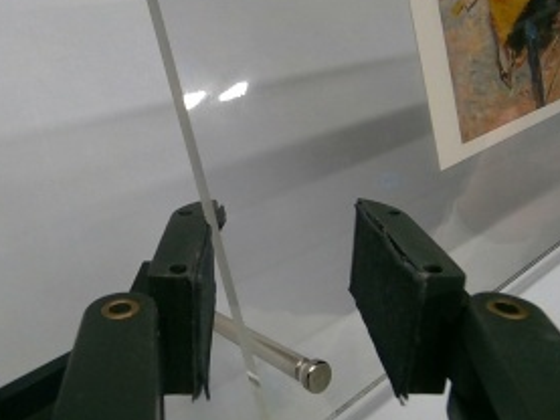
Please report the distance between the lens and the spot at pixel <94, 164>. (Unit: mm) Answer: 184 mm
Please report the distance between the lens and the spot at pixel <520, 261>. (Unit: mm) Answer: 231 mm
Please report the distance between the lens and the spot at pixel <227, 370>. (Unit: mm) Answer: 148 mm
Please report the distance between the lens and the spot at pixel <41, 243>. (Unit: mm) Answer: 155 mm
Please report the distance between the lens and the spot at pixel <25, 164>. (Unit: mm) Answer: 173 mm
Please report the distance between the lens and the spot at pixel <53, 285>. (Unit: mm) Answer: 147 mm
